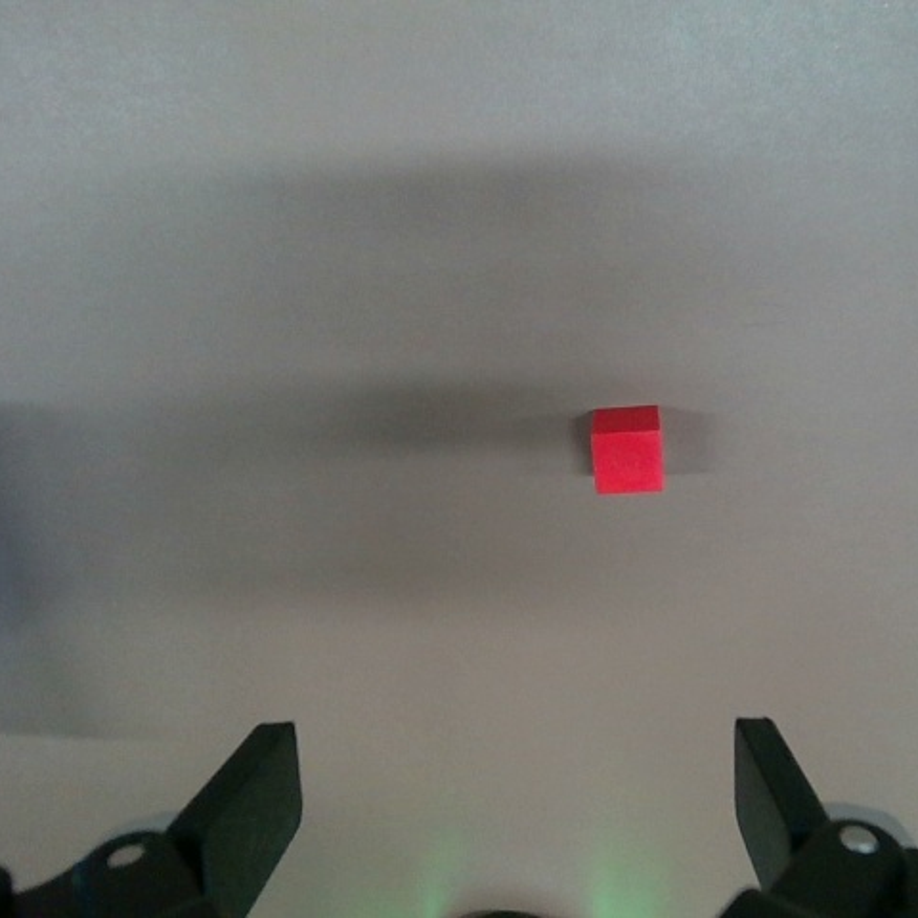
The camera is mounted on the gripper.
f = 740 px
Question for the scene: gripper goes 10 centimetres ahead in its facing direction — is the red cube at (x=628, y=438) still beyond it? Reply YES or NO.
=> YES.
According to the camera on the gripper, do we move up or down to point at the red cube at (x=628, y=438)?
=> Up.
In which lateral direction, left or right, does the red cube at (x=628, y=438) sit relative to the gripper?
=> Right.
